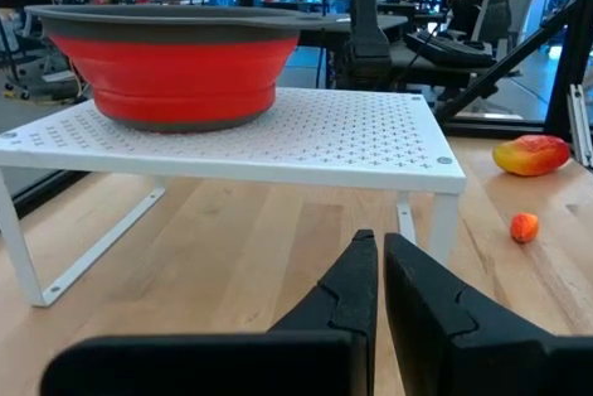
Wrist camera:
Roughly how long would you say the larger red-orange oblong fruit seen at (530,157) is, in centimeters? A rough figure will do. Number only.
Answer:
11
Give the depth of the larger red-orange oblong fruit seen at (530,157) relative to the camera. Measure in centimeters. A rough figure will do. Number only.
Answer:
57
